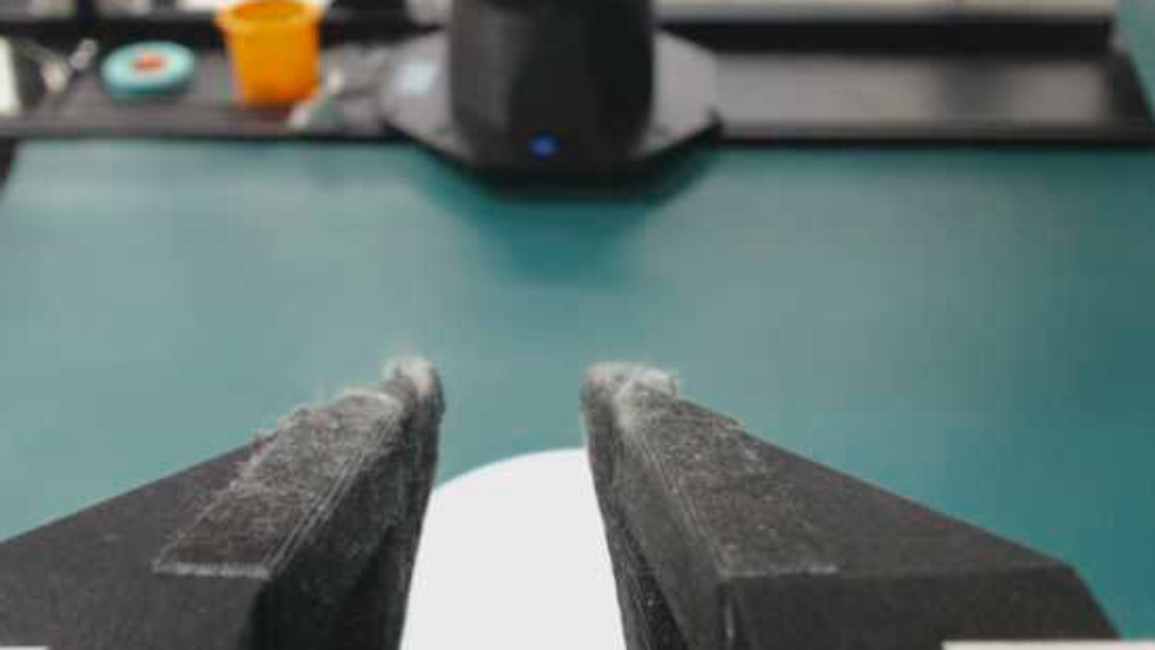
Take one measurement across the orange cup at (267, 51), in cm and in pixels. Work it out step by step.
Actual size: about 5.4 cm
Edges: (230, 51), (318, 51)
Apparent size = 318 - 230 = 88 px
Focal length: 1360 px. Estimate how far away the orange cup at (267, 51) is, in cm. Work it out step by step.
Distance = focal length * actual size / apparent size = 1360 * 5.4 / 88 = 83.5 cm
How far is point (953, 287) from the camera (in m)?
0.698
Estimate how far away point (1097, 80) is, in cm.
88.9
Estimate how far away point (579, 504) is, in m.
0.485
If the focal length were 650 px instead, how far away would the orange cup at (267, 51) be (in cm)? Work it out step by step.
Distance = focal length * actual size / apparent size = 650 * 5.4 / 88 = 39.9 cm
